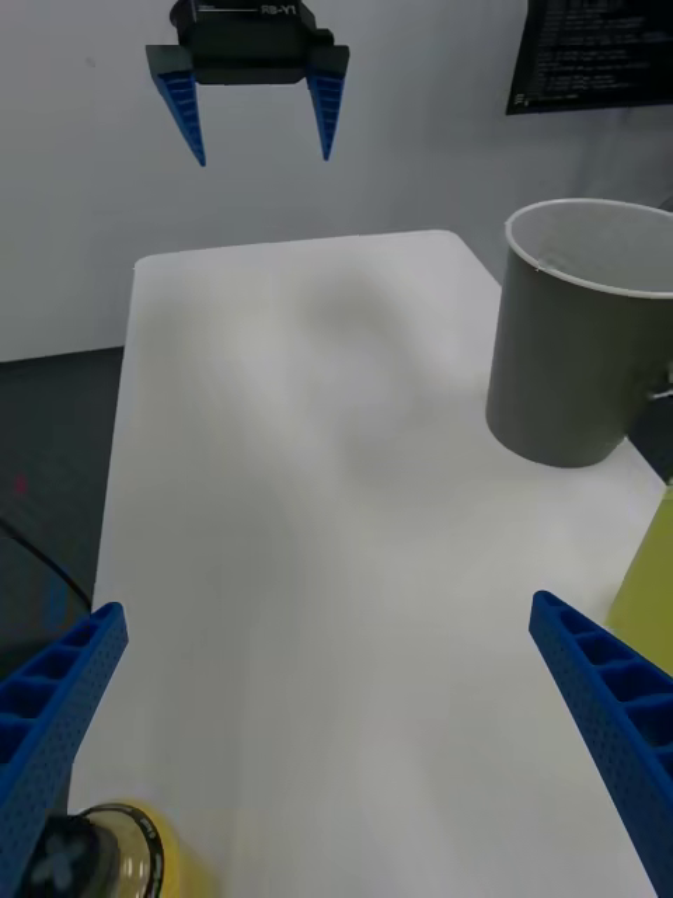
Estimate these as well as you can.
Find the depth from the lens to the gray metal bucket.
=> approx. 48.4 cm
